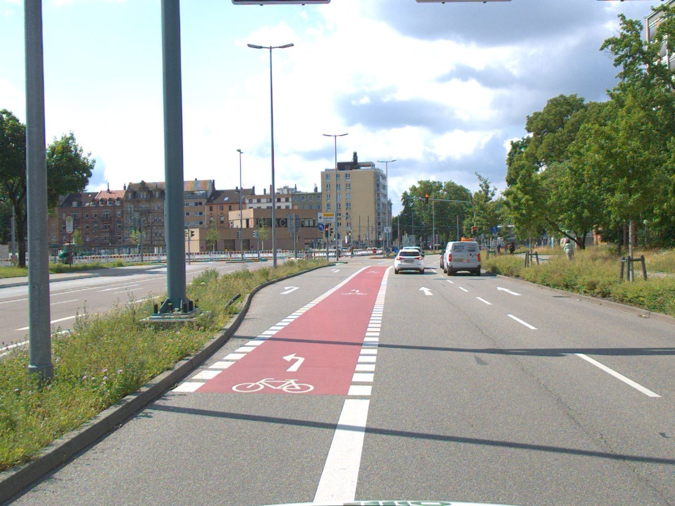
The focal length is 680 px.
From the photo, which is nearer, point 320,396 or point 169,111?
point 320,396

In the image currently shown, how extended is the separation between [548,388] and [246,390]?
10.6 ft

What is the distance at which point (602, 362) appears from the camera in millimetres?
9001

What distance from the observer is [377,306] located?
1785 centimetres

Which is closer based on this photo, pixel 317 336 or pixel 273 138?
pixel 317 336

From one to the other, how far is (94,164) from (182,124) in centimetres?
4445

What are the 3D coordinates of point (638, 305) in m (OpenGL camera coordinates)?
(7.33, -1.21, -16.36)

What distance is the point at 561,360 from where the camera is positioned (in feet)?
30.1

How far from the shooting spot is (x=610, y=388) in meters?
7.33

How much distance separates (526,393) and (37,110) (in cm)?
573

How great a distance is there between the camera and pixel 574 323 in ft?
44.4

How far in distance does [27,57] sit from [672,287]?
13771mm

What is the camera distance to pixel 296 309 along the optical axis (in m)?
17.0

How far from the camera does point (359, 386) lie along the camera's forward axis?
744 cm

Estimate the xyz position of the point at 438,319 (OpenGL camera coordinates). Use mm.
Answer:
(2146, -1356, -14387)

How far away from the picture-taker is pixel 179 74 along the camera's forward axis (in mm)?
12303

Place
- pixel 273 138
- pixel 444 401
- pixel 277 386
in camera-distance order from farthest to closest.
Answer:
pixel 273 138
pixel 277 386
pixel 444 401

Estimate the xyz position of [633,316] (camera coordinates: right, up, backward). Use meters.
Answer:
(6.48, -1.33, -14.69)

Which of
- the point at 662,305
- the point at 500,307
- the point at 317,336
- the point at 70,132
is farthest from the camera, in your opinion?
the point at 70,132

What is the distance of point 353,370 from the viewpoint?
8.63 metres

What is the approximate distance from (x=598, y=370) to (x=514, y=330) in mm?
4086

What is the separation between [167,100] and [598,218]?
4018 centimetres

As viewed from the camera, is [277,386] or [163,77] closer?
[277,386]
